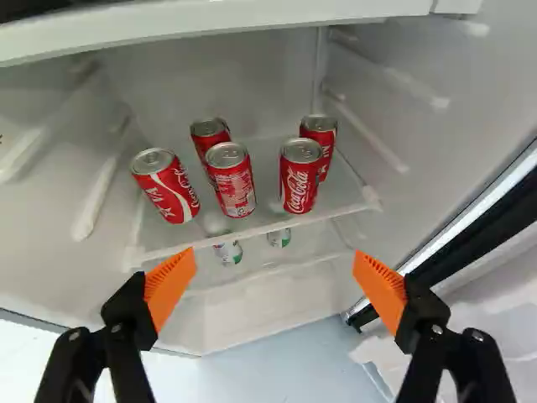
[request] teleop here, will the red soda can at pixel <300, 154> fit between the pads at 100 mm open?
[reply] Yes
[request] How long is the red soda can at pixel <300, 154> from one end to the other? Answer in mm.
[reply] Physically, the red soda can at pixel <300, 154> is about 110 mm in length.
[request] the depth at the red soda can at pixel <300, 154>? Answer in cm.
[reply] Seen from the camera, the red soda can at pixel <300, 154> lies at a depth of 24.9 cm.
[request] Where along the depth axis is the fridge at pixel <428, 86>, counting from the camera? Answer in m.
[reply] Looking through the camera, the fridge at pixel <428, 86> is about 0.208 m away.
